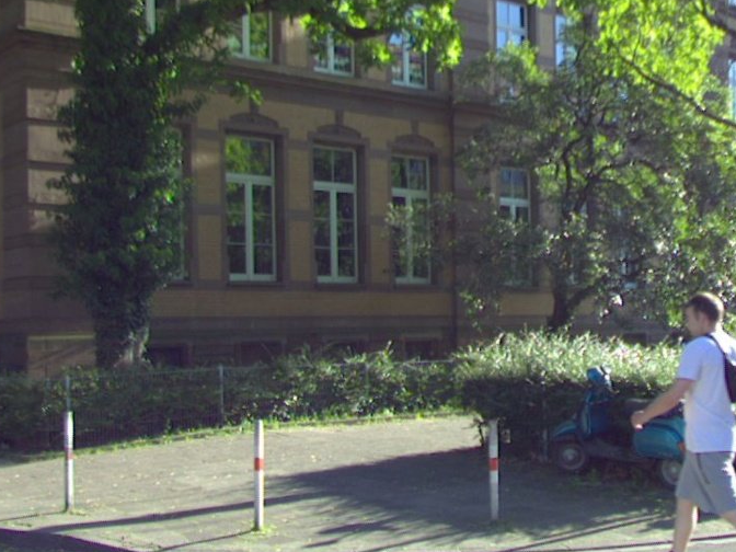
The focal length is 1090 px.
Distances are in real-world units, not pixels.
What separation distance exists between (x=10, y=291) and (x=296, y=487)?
38.6 ft

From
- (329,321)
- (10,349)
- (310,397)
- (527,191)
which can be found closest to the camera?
(310,397)

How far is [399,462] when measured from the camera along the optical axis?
38.2 feet

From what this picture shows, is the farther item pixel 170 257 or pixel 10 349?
pixel 10 349

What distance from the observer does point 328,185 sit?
24.3m

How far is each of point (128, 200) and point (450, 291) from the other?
37.0 ft

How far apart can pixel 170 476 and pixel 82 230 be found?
656 centimetres

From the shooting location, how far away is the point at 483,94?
88.5ft

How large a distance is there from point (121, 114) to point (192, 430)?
5.12m

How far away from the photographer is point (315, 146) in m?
25.4

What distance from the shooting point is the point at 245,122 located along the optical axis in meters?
22.8

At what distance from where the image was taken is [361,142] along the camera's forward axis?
81.0 feet

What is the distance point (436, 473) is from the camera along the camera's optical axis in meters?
10.8

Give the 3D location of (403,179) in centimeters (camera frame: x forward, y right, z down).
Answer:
(2580, 83, -221)

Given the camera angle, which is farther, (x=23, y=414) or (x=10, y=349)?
(x=10, y=349)

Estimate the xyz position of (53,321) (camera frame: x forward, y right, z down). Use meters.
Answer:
(19.82, -5.69, 0.81)

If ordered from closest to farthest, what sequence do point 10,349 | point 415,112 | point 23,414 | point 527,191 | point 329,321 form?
1. point 23,414
2. point 10,349
3. point 329,321
4. point 415,112
5. point 527,191

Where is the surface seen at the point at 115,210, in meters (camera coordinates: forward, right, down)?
(16.57, -3.79, -0.94)

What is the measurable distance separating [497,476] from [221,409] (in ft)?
17.6

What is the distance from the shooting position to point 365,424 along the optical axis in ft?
49.2

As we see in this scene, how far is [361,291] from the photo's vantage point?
2446cm

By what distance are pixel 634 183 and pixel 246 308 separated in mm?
10385

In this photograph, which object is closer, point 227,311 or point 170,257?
point 170,257
